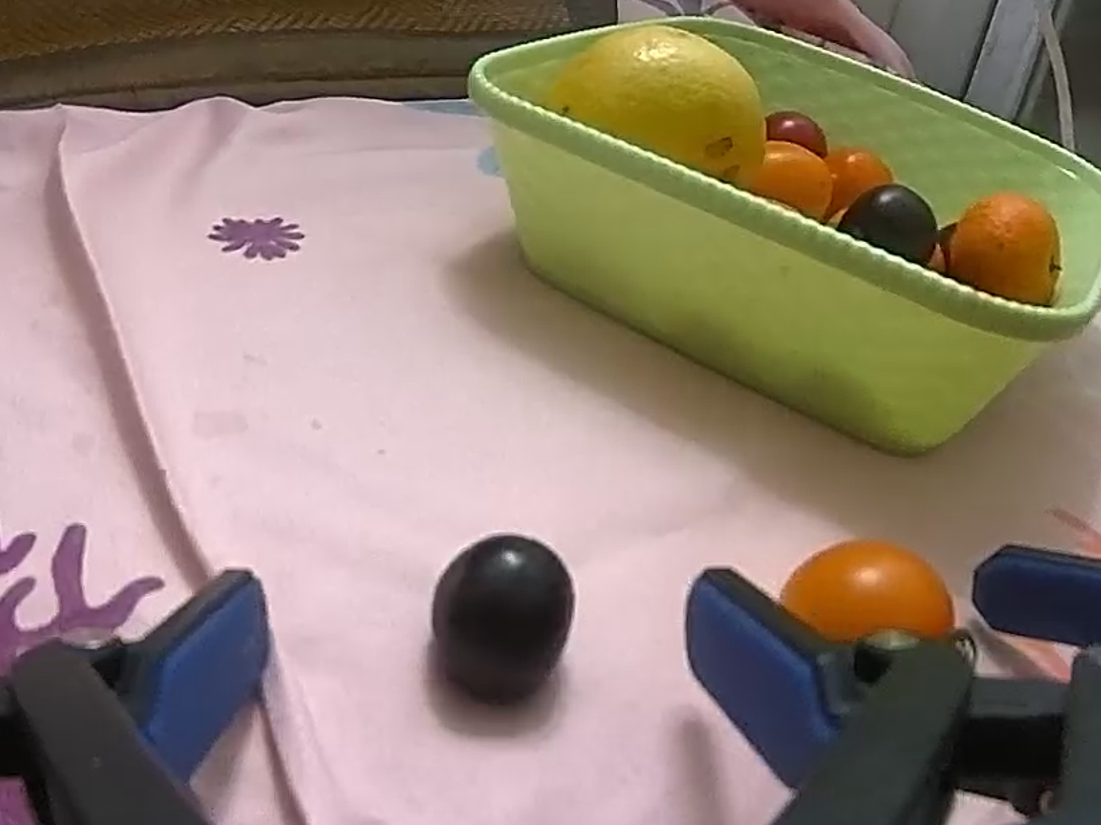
how wide the dark round fruit @ [502, 612] is? Roughly is fine. -> About 21 mm.
Based on this photo, what's the distance between the green basket @ [807, 315] and the dark round fruit @ [502, 612]? Roughly is fine. -> About 106 mm.
